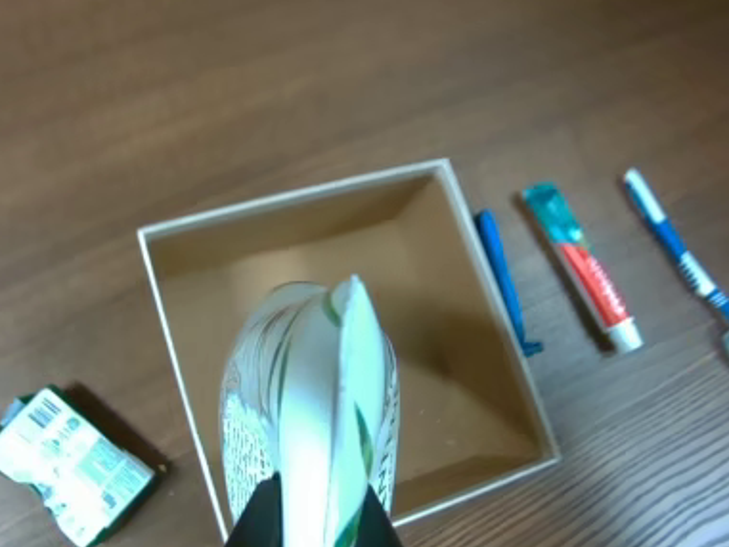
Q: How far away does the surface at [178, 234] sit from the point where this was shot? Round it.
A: around 34 cm
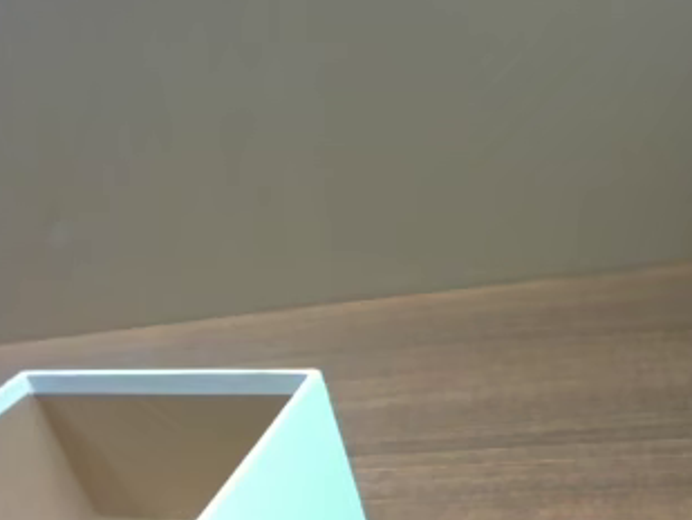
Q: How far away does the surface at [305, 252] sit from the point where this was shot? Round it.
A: around 65 cm
